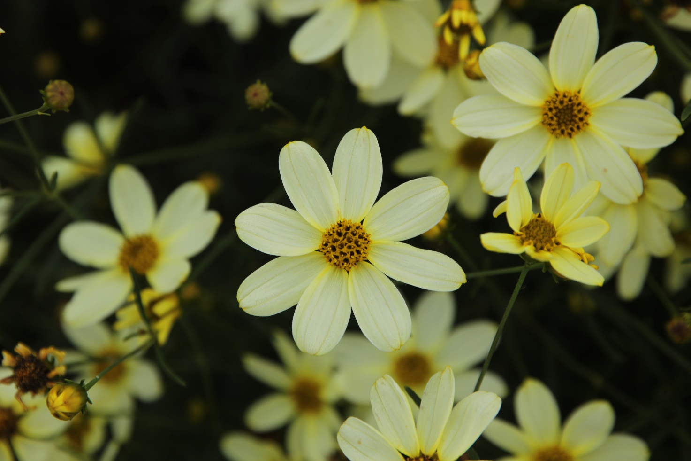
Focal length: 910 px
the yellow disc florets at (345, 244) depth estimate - 7.5 inches
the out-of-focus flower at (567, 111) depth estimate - 7.7 inches
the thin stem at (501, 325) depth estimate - 6.8 inches
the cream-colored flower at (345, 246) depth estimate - 7.5 inches
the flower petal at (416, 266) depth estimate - 7.3 inches
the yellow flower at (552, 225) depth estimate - 7.3 inches
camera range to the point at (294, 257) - 7.5 inches
